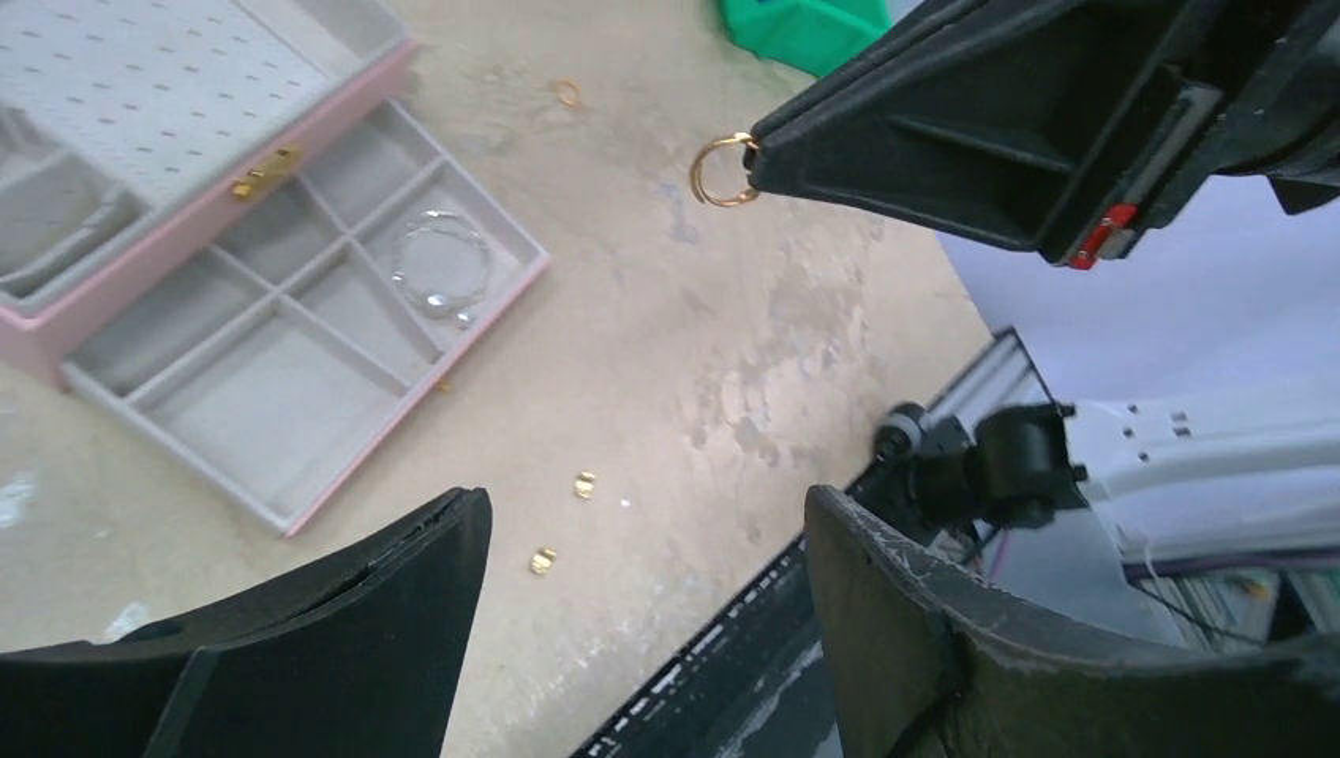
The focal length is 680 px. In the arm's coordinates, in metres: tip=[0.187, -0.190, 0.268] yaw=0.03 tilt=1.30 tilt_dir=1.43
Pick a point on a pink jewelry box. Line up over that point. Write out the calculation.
Pink jewelry box: pixel (220, 172)
Spot straight below the gripper: (390, 605)
Gap right in the picture ~ -0.115 m
Gap up in the picture ~ 0.162 m
Picture right, in the arm's axes = (cos(yaw), sin(yaw)) = (cos(0.03), sin(0.03)) = (1.000, 0.030)
Picture up, in the arm's axes = (-sin(yaw), cos(yaw)) = (-0.030, 1.000)
Move = gap right * picture right + gap up * picture up = -0.115 * (1.000, 0.030) + 0.162 * (-0.030, 1.000) = (-0.120, 0.159) m
Goal = tip + move = (0.187, -0.190) + (-0.120, 0.159) = (0.067, -0.031) m
Distance to move = sqrt((-0.120)**2 + 0.159**2) = 0.199 m
Already lined up (within 0.02 m)? 0.199 >= 0.02, so no
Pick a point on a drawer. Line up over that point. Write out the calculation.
Drawer: pixel (267, 362)
Spot straight below the gripper: (390, 605)
Gap right in the picture ~ -0.081 m
Gap up in the picture ~ 0.111 m
Picture right, in the arm's axes = (cos(yaw), sin(yaw)) = (cos(0.03), sin(0.03)) = (1.000, 0.030)
Picture up, in the arm's axes = (-sin(yaw), cos(yaw)) = (-0.030, 1.000)
Move = gap right * picture right + gap up * picture up = -0.081 * (1.000, 0.030) + 0.111 * (-0.030, 1.000) = (-0.084, 0.109) m
Goal = tip + move = (0.187, -0.190) + (-0.084, 0.109) = (0.103, -0.081) m
Distance to move = sqrt((-0.084)**2 + 0.109**2) = 0.138 m
Already lined up (within 0.02 m)? 0.138 >= 0.02, so no
